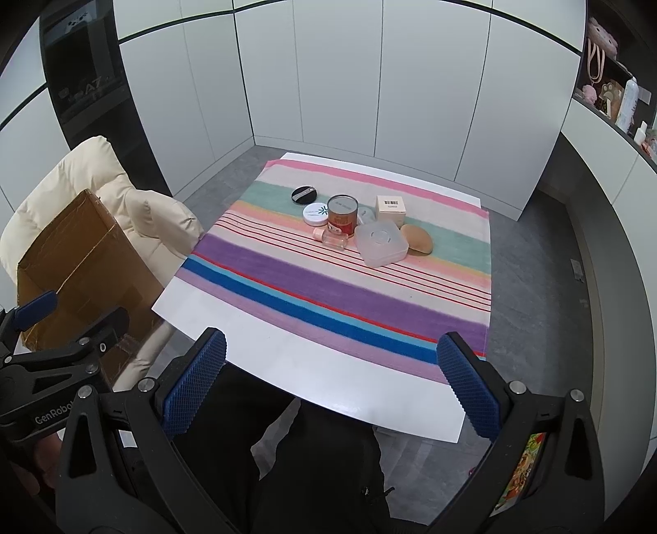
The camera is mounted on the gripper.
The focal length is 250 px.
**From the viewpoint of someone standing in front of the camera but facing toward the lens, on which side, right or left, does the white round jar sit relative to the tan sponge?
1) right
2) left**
1

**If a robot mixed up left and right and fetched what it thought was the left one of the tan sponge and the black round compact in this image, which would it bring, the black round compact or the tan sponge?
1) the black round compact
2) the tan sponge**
2

